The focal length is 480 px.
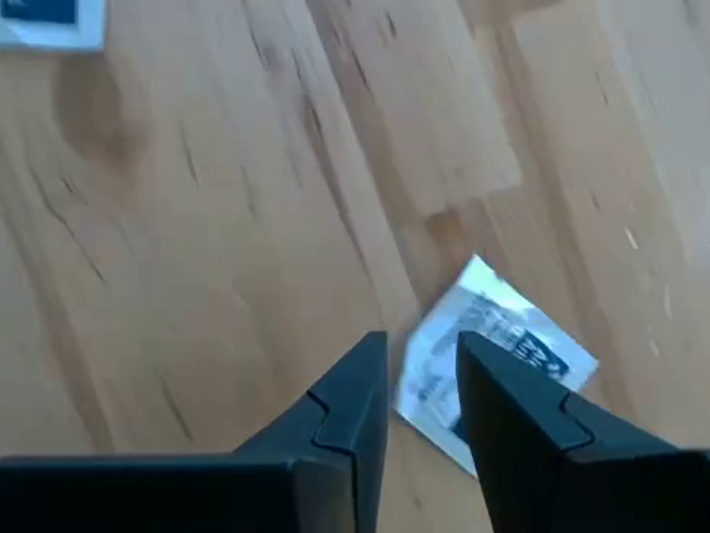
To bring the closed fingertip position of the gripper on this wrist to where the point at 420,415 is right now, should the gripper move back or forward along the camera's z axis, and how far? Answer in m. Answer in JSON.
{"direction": "forward", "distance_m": 0.032}

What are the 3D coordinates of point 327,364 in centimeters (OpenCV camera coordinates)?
(-0.7, 2.8, 13.7)

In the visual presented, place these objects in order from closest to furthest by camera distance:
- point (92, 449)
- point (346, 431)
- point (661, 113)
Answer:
point (346, 431) < point (92, 449) < point (661, 113)

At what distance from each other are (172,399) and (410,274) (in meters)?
0.07

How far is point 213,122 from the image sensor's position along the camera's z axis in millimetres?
136

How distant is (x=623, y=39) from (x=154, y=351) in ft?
0.57

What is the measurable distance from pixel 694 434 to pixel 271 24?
184 mm

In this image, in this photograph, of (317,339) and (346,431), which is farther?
(317,339)

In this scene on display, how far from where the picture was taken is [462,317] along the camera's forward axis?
0.464 ft

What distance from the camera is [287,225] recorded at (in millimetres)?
137

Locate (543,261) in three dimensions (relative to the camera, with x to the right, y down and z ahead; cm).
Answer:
(5.8, -0.2, 14.4)

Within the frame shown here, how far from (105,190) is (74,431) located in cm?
6.4

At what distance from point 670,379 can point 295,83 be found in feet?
0.49

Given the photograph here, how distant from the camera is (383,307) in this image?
139 millimetres

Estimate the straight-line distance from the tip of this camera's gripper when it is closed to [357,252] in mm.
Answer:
41

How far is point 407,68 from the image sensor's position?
0.14 meters

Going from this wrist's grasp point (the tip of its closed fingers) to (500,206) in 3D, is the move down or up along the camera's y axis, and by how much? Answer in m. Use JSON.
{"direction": "up", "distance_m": 0.037}

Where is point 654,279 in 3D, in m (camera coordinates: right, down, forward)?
(0.096, 0.004, 0.148)

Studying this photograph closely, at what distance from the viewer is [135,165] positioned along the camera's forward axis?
134 millimetres

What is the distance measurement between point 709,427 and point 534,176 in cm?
10.2

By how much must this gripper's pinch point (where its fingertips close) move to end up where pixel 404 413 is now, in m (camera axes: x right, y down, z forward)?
(-0.002, 0.024, 0.031)

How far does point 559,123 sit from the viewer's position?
0.481 ft

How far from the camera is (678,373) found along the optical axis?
0.490 feet

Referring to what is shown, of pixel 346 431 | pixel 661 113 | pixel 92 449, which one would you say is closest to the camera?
pixel 346 431

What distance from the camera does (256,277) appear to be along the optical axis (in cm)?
13.6

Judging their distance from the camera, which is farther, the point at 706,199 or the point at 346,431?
the point at 706,199
